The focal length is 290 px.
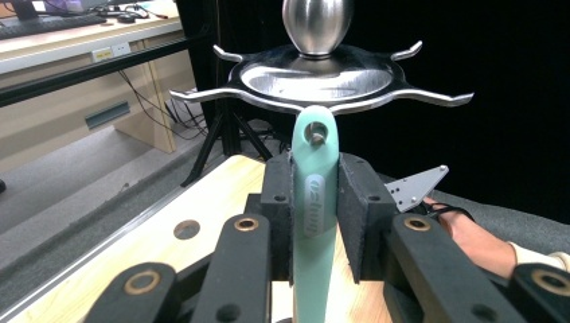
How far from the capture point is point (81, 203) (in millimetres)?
1402

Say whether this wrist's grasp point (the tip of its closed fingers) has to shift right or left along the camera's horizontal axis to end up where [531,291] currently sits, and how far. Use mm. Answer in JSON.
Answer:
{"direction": "right", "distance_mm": 36}

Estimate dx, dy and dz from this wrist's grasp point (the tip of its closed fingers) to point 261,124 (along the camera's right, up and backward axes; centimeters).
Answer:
(-16.9, 25.6, -184.6)

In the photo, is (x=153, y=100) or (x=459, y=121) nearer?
(x=459, y=121)

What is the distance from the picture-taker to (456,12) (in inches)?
40.71

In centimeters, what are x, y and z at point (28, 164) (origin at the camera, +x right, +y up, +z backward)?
(-144.9, -1.8, -163.5)

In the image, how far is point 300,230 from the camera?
0.12 metres

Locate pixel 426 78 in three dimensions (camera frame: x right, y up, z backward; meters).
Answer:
(0.590, 0.345, -1.210)

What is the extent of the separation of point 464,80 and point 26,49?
1.65 metres

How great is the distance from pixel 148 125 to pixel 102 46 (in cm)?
55.2

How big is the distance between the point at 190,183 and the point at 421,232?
1.58 metres

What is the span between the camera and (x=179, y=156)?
1.71m

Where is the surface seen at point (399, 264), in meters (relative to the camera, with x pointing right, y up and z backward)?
(0.027, -0.024, -0.068)

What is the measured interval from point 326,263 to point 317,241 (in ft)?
0.05

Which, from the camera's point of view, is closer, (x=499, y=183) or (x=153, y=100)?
(x=499, y=183)

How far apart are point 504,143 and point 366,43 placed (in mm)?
725

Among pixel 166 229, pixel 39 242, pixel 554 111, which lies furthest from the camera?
pixel 39 242

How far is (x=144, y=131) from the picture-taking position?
177.6 centimetres

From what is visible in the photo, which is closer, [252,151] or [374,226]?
[374,226]

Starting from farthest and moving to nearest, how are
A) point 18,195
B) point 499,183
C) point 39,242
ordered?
point 18,195 → point 499,183 → point 39,242

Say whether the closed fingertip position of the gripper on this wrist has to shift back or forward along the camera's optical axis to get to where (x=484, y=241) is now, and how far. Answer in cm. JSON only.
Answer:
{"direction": "forward", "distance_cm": 25.9}

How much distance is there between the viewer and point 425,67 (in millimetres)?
1188

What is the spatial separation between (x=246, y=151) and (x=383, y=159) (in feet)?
2.83

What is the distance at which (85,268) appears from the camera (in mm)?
487

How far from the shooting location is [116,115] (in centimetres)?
140.9

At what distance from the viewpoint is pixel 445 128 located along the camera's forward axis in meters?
1.30

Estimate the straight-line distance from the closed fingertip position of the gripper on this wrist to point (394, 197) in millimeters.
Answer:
296
